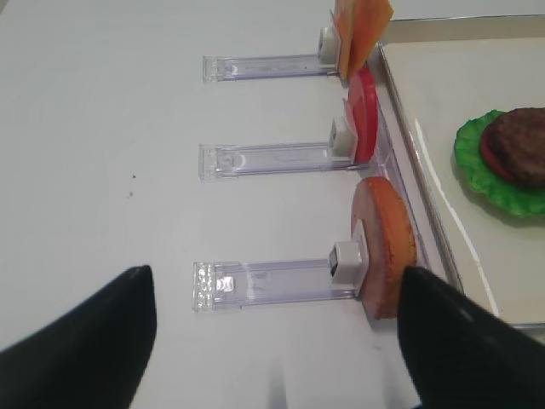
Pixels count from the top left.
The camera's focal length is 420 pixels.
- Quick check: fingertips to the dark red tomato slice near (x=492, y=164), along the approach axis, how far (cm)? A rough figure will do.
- Approx. 24 cm.
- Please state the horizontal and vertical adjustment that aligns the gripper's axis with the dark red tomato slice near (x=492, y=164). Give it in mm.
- 189 mm to the right and 44 mm down.
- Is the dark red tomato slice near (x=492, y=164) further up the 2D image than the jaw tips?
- Yes.
